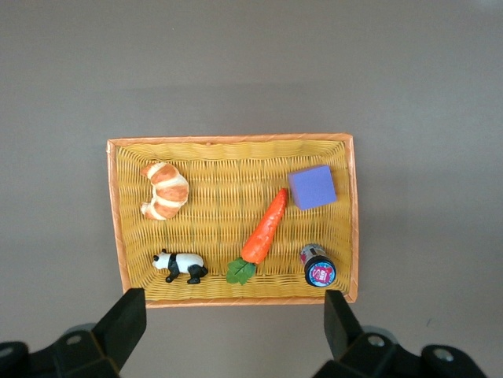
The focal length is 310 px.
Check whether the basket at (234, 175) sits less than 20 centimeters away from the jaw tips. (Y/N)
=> N
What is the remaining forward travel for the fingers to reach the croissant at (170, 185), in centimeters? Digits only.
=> 34.2
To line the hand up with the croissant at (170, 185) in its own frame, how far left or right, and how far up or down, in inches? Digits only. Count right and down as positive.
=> -5.0, -1.7
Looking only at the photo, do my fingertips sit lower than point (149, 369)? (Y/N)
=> N
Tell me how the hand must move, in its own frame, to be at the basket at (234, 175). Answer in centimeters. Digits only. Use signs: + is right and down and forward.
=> -2.5, -5.9, 39.0
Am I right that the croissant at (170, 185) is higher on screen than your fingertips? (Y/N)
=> Y
